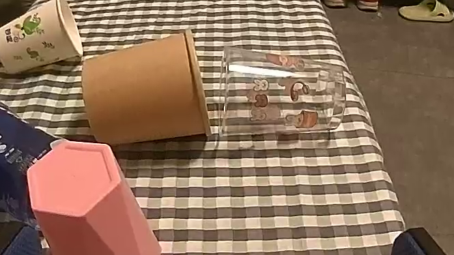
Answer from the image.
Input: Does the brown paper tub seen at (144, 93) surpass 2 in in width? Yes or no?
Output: yes
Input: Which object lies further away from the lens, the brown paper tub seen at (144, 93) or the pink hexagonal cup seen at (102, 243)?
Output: the brown paper tub
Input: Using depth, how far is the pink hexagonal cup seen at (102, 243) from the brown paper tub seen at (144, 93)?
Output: 5.0 in
